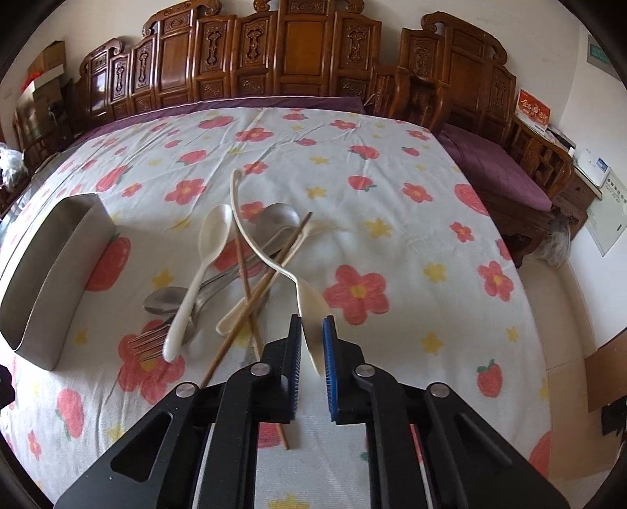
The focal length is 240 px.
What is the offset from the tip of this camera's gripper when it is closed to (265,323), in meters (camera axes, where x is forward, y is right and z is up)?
(0.047, -0.036, -0.008)

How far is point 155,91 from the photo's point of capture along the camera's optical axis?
0.879 meters

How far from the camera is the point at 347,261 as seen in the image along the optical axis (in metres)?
0.216

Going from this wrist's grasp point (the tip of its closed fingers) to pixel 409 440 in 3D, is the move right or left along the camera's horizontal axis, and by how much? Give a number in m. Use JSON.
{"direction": "right", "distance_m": 0.023}

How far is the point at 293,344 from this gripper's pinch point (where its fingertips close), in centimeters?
3.7

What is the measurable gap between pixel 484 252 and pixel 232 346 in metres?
0.288

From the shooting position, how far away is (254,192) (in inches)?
10.63

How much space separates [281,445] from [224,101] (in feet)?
3.975

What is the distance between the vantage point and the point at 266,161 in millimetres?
316

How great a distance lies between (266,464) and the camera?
11.3 cm

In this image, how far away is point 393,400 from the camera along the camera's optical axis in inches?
2.40

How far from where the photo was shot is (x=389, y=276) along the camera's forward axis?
0.684 feet

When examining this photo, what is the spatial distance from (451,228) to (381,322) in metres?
0.164

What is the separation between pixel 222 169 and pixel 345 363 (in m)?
0.306

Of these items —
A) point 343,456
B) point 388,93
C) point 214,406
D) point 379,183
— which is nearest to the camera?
point 214,406

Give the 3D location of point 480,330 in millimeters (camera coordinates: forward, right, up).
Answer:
(178, 155, -61)

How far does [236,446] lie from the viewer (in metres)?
0.044

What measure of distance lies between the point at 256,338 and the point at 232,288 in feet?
0.161

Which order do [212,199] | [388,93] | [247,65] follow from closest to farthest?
[212,199] < [388,93] < [247,65]

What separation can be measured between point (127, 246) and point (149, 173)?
16.3 cm

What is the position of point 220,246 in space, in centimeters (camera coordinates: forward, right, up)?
(21.6, -8.7, 1.7)

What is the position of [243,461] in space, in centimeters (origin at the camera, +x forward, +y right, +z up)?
(4.0, -1.6, -4.6)

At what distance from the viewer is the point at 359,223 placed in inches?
9.74

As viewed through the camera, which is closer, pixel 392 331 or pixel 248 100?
pixel 392 331

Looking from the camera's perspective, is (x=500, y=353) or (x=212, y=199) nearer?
(x=500, y=353)

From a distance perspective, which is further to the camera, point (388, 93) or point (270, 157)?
point (388, 93)

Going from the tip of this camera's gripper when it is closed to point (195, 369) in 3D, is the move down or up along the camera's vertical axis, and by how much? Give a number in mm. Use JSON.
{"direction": "down", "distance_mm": 40}
